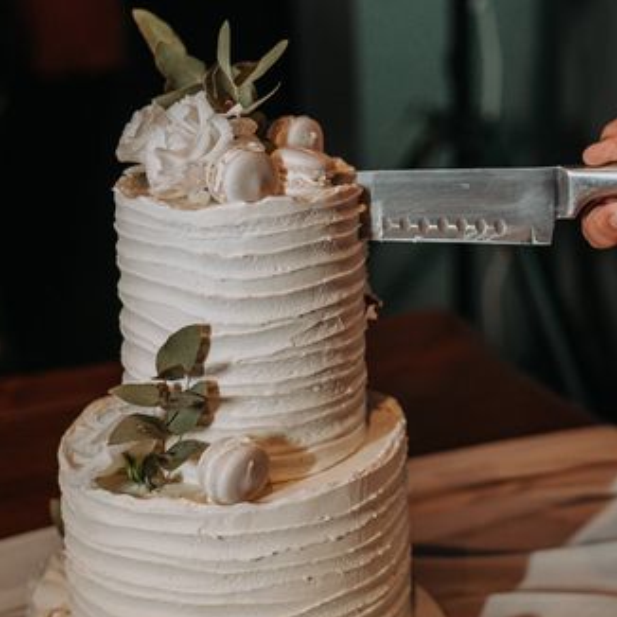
Q: For the white rose on cake at pixel [178, 146], is its width over 20 cm?
A: No.
Q: depth from camera for the cake decoration at pixel [167, 419]
A: 113.9 cm.
Q: What's the depth to the large knife?
A: 124.0 cm.
